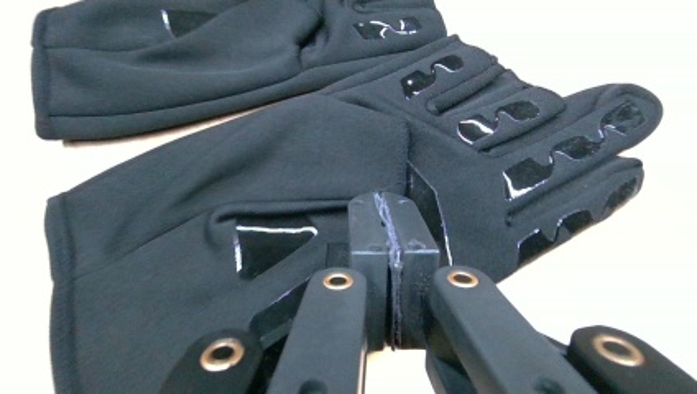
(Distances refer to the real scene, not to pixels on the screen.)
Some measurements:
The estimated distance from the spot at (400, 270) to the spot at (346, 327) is 0.8 inches.
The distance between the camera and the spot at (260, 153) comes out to 5.6 inches.
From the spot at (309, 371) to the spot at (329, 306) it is 0.6 inches.
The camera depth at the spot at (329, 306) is 2.4 inches.
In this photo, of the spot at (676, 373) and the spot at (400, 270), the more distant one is the spot at (400, 270).
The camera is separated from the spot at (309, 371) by 1.9 inches.
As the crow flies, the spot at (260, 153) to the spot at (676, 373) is 5.1 inches.
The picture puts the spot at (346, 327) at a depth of 2.2 inches.
